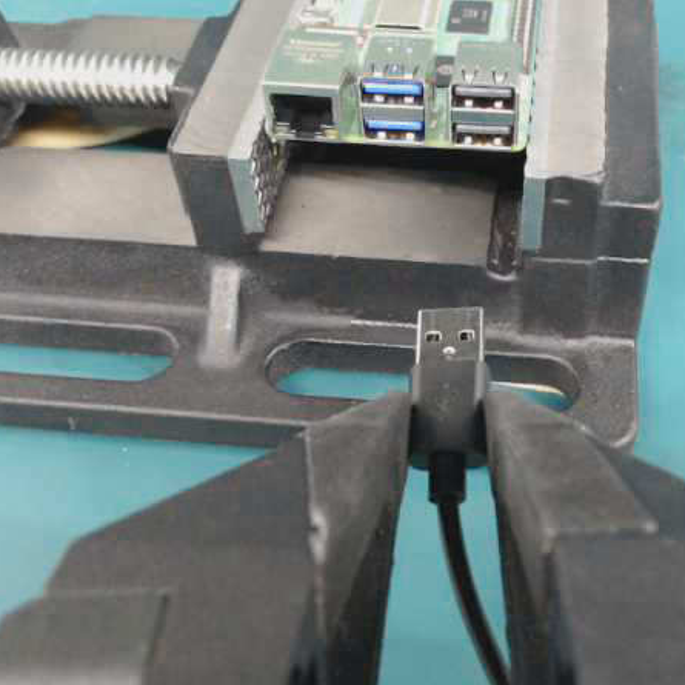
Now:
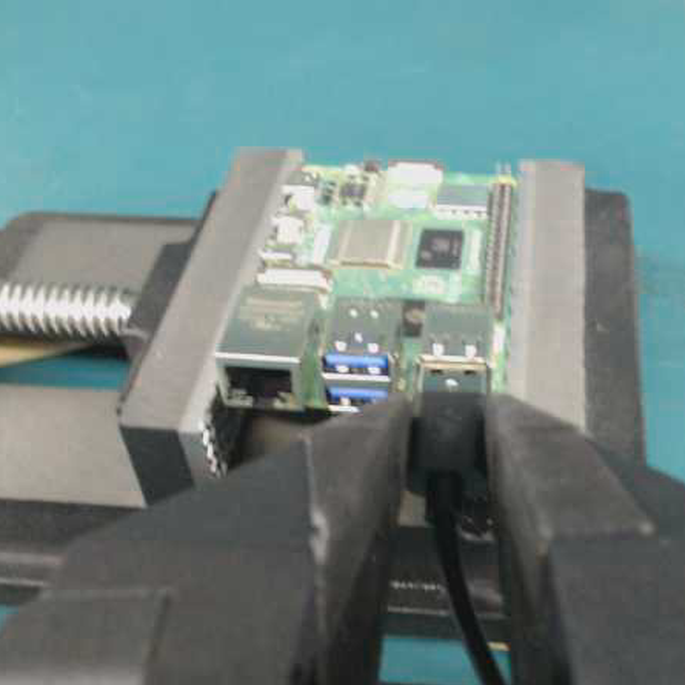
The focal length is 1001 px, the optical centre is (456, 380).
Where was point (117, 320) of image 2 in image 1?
[164, 87]
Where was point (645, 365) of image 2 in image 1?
[663, 158]
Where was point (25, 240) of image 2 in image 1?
[72, 33]
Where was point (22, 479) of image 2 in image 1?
[81, 223]
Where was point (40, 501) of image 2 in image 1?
[99, 240]
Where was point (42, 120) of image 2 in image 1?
out of view
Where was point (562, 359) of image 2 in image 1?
[584, 105]
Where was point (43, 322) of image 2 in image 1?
[95, 89]
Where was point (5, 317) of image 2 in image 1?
[59, 85]
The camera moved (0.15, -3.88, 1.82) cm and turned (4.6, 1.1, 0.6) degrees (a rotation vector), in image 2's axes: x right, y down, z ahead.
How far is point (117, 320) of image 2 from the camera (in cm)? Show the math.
Match in image 1: (164, 87)
Lens distortion: small
With the camera's turn undone = (164, 87) rotated by (-4.6, -1.1, -0.6) degrees = (146, 174)
Disparity in y = 174 - 320 = -146 px
Pixels from centre = 174 - 380 = -206 px
Depth = (focal length · move down - pixels from centre · move ahead) / disparity = (1001 · (-3.88) - (-206) · 1.82) / (-146) = (-3883.88 - (-374.92)) / (-146) = -3508.96 / (-146) = 24.0 cm
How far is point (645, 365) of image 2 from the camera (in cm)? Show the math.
Match in image 1: (663, 158)
Lens distortion: small
With the camera's turn undone = (663, 158) rotated by (-4.6, -1.1, -0.6) degrees = (638, 240)
Disparity in y = 240 - 365 = -125 px
Pixels from centre = 240 - 380 = -140 px
Depth = (focal length · move down - pixels from centre · move ahead) / disparity = (1001 · (-3.88) - (-140) · 1.82) / (-125) = (-3883.88 - (-254.8)) / (-125) = -3629.08 / (-125) = 29.0 cm
